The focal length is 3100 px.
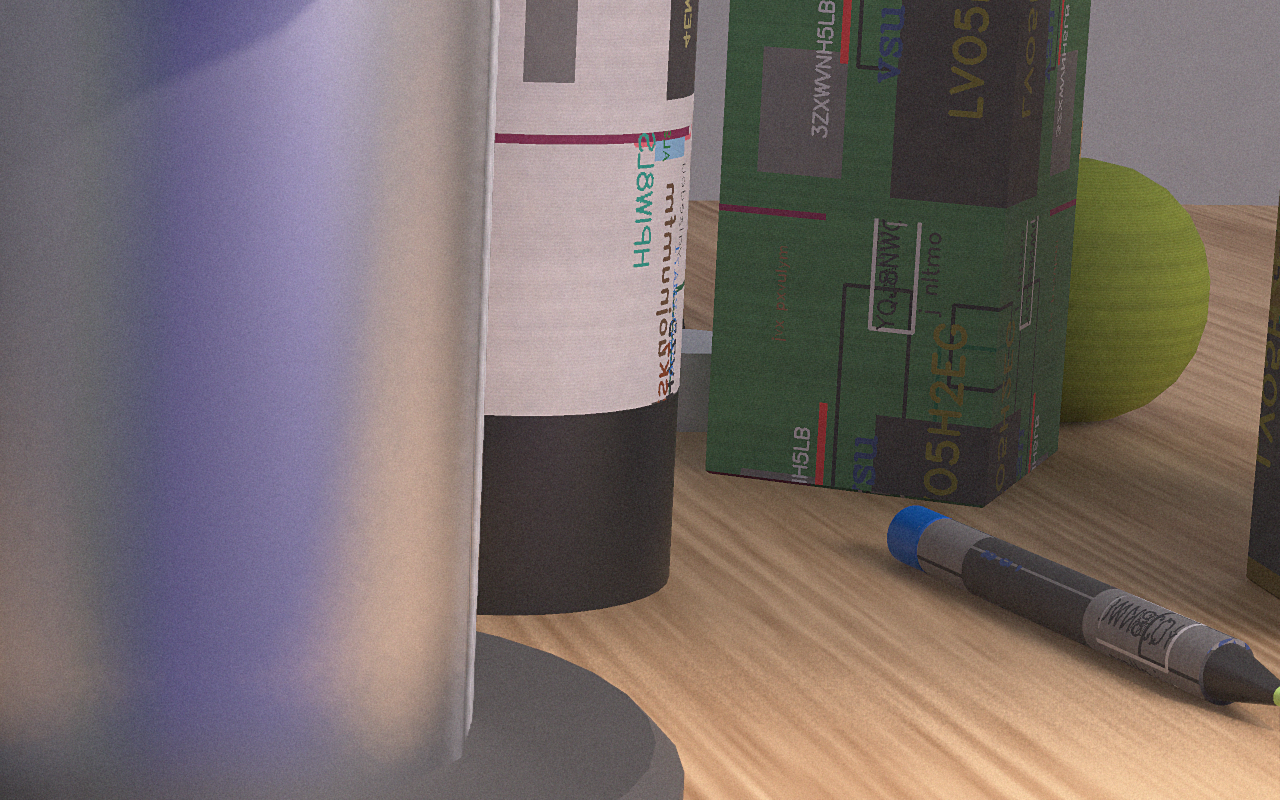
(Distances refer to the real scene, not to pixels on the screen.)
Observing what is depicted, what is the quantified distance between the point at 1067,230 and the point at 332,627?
42.3cm

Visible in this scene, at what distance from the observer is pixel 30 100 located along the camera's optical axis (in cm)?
36.1

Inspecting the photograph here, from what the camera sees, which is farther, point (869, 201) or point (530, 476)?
point (869, 201)

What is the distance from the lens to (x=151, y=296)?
363 mm

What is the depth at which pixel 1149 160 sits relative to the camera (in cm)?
382.2

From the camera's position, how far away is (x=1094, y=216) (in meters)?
0.795

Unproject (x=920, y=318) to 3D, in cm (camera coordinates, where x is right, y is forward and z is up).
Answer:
(6.5, 72.0, 1.9)

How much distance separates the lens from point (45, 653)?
0.373 metres

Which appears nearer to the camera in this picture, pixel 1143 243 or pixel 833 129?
pixel 833 129

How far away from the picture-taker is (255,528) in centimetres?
37.1

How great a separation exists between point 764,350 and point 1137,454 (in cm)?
11.6

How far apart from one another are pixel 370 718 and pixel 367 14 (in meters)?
0.087

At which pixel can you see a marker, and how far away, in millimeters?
[1083,609], 599 millimeters

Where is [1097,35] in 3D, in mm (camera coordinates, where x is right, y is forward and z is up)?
(563, 3820, 449)

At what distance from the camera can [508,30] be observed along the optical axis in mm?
586

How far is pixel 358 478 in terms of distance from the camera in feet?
1.238

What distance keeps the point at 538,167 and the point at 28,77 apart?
9.36 inches

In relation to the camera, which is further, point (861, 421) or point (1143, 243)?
point (1143, 243)
